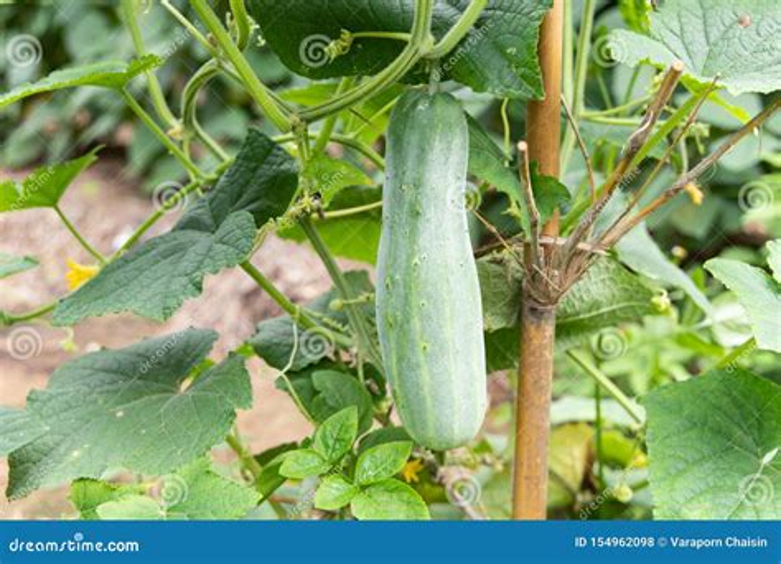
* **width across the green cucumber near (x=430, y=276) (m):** 0.053
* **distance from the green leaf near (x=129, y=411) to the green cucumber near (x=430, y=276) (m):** 0.218
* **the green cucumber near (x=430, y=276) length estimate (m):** 0.190
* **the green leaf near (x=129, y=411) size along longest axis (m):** 0.147
